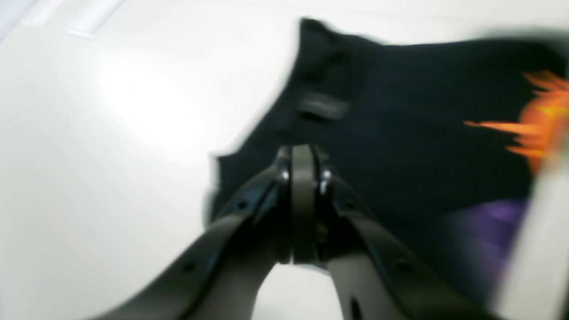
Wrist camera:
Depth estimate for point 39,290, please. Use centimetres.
26 cm
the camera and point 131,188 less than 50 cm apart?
yes
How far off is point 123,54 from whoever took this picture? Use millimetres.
413 mm
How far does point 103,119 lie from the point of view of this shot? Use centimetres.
36 cm
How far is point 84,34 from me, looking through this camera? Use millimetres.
486 mm
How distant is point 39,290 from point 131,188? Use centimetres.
12 cm
